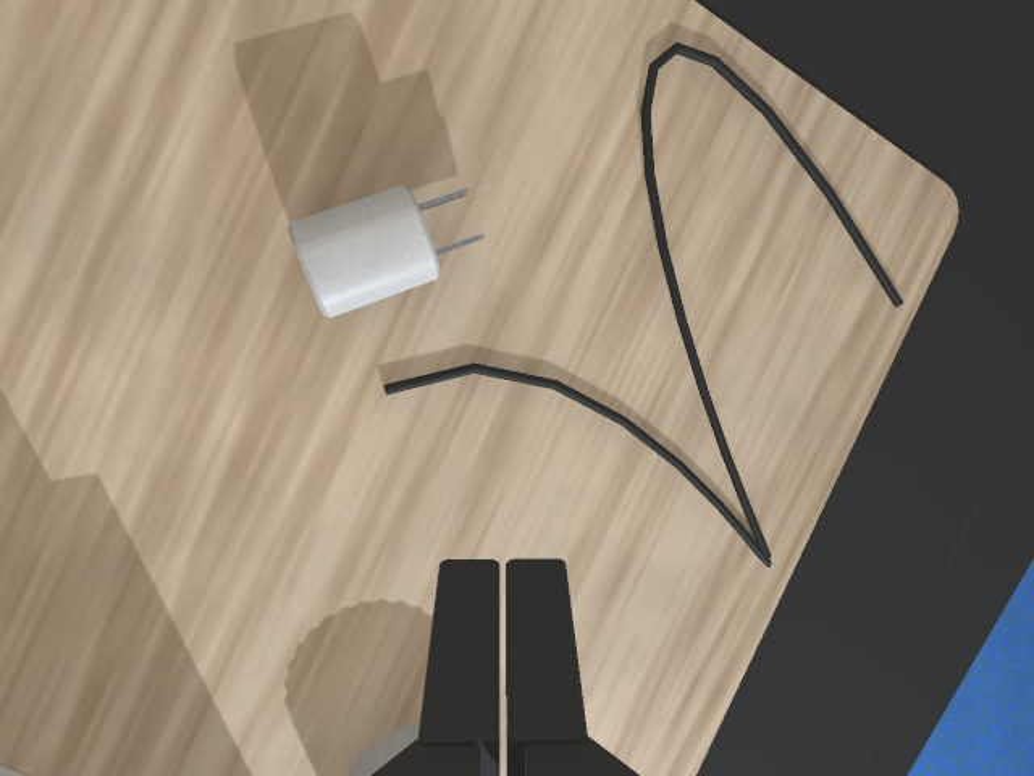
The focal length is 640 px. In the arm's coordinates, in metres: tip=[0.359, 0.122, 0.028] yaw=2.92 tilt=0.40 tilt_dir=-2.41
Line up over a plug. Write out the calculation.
Plug: at (369, 249)
Spot straight below the gripper: (436, 468)
Gap right in the image: about -0.020 m
Gap up in the image: about 0.064 m
Image right, in the arm's axes = (cos(yaw), sin(yaw)) = (cos(2.92), sin(2.92)) = (-0.976, 0.220)
Image up, in the arm's axes = (-sin(yaw), cos(yaw)) = (-0.220, -0.976)
Move = gap right * image right + gap up * image up = -0.020 * (-0.976, 0.220) + 0.064 * (-0.220, -0.976) = (0.005, -0.067) m
New position = tip + move = (0.359, 0.122) + (0.005, -0.067) = (0.364, 0.055) m
Distance to move = sqrt(0.005^2 + (-0.067)^2) = 0.067 m
Lined up before moving (within 0.02 m)? 0.067 >= 0.02, so no
